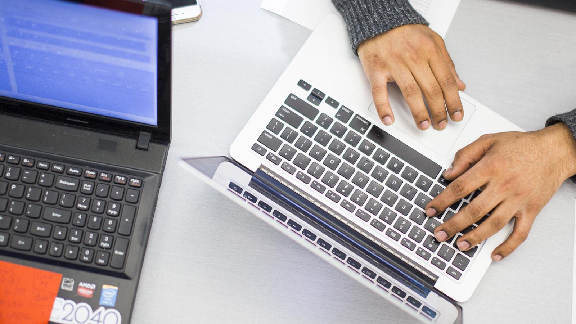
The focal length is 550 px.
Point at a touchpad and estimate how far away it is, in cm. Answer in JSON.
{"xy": [429, 134], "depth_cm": 63.4}
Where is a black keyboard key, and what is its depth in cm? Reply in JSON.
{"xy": [404, 151], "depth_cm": 61.9}
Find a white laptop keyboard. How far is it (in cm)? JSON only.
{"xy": [364, 175], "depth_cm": 60.5}
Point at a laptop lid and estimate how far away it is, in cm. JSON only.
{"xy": [330, 232], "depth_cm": 57.4}
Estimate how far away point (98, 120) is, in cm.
58.4
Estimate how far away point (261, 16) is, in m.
0.70
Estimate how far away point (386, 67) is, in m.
0.65
